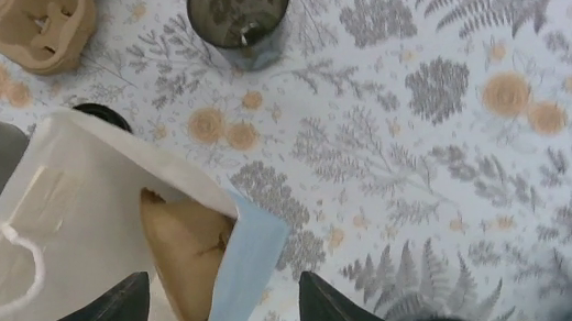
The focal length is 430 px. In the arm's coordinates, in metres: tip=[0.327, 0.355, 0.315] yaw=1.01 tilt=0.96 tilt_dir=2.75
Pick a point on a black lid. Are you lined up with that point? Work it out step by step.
Black lid: at (108, 111)
Where the gripper would land, going straight down: (295, 266)
Gap right in the picture ~ -0.190 m
Gap up in the picture ~ 0.161 m
Picture right, in the arm's axes = (cos(yaw), sin(yaw)) = (cos(1.01), sin(1.01)) = (0.532, 0.847)
Picture up, in the arm's axes = (-sin(yaw), cos(yaw)) = (-0.847, 0.532)
Move = gap right * picture right + gap up * picture up = -0.190 * (0.532, 0.847) + 0.161 * (-0.847, 0.532) = (-0.237, -0.075) m
Goal = tip + move = (0.327, 0.355) + (-0.237, -0.075) = (0.090, 0.280) m
Length of the move = sqrt((-0.237)**2 + (-0.075)**2) = 0.249 m
Lined up (within 0.02 m)? 0.249 >= 0.02, so no
